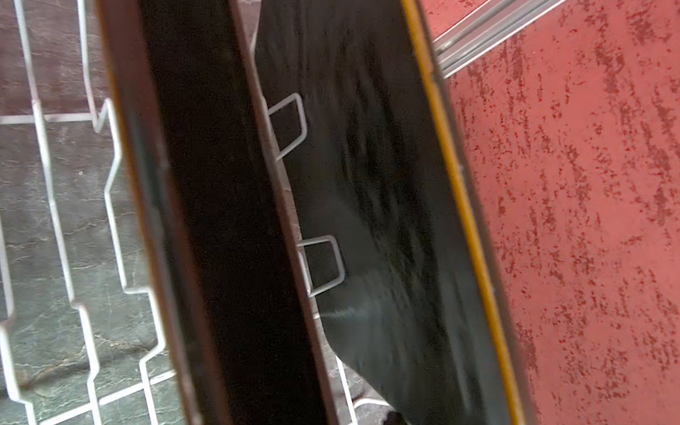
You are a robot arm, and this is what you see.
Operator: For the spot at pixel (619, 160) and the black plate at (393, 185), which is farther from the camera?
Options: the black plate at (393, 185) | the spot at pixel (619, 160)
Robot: the spot at pixel (619, 160)
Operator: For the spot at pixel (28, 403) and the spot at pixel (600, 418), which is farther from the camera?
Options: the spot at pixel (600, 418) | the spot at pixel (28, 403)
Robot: the spot at pixel (600, 418)
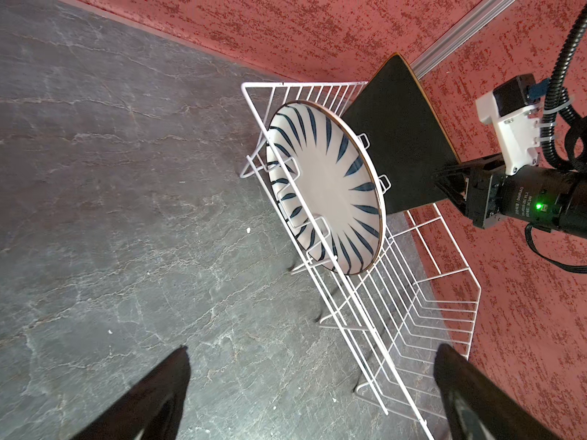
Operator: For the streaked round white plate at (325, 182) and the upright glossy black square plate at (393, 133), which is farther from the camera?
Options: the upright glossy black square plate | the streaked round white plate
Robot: the upright glossy black square plate
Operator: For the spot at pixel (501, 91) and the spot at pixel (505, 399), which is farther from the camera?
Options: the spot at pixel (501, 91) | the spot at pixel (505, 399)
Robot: the spot at pixel (501, 91)
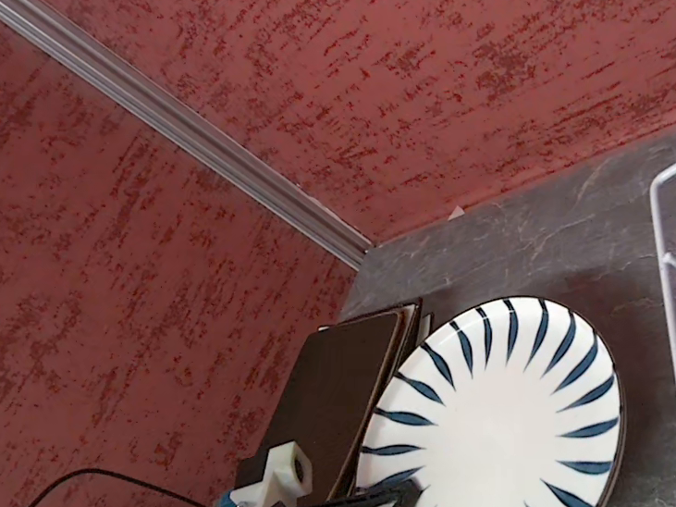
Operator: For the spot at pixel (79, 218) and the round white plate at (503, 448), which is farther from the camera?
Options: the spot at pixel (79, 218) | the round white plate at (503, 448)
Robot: the spot at pixel (79, 218)
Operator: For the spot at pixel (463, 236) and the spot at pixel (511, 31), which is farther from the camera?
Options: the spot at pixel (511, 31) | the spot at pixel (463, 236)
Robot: the spot at pixel (463, 236)
